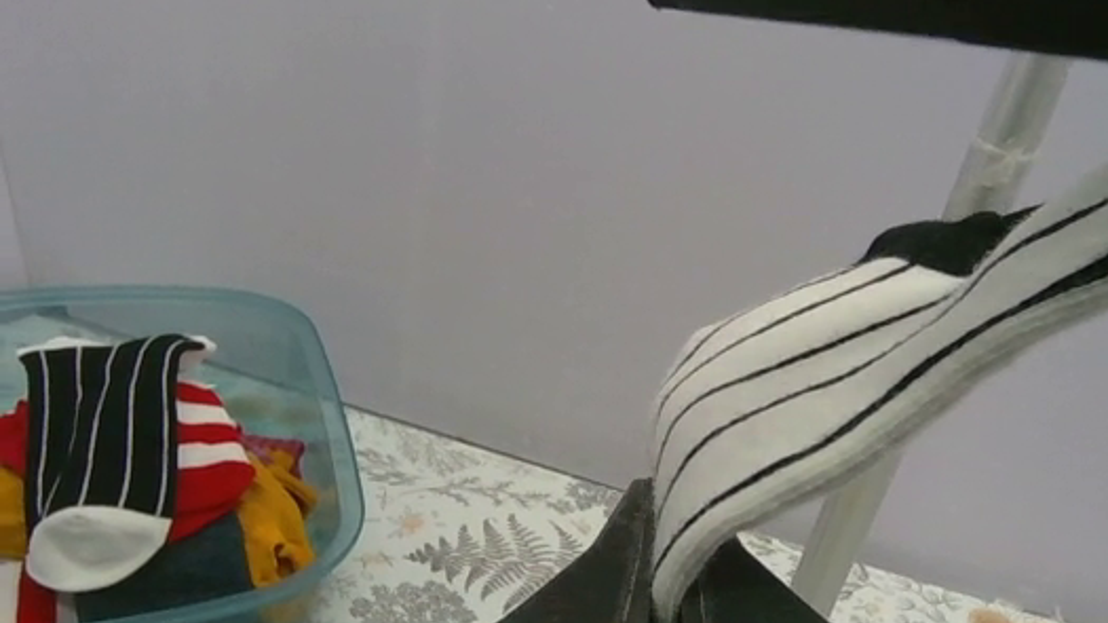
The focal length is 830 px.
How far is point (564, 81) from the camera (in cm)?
57.3
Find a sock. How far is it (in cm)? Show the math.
Pixel: (100, 474)
Edge pixels: (25, 466), (175, 462)
Apparent span = √((175 - 25)² + (466 - 462)²) = 150 px
Real span ≈ 7.3 cm
Distance from the camera = focal length · real span / apparent span = 830 · 7.3 / 150 = 40.4 cm
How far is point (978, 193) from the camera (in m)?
0.286
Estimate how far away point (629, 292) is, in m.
0.627
